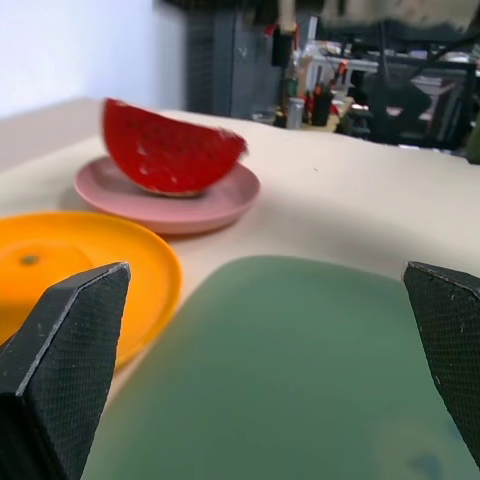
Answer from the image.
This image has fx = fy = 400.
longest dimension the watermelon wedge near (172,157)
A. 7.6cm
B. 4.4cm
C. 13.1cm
C
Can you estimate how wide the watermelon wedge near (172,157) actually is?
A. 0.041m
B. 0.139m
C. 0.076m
C
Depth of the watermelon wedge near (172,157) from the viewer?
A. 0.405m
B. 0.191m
A
